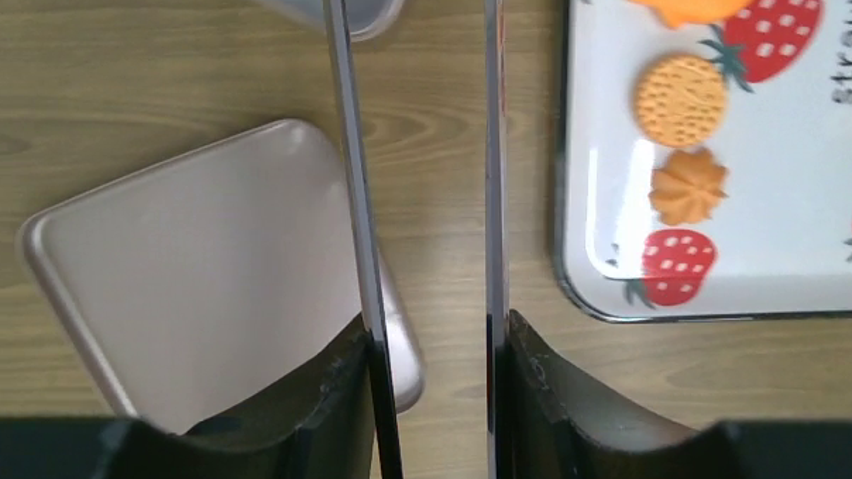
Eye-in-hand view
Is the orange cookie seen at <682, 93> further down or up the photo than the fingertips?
The orange cookie seen at <682, 93> is further up in the photo.
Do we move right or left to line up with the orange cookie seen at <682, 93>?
Right, that's it.
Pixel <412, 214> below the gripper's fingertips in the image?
No.
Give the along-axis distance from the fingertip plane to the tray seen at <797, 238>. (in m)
Estimated 0.132 m.
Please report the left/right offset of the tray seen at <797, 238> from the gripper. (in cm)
I'd say 21.1 cm to the right.
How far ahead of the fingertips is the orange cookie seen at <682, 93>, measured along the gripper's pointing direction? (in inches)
Around 6.6 in to go.
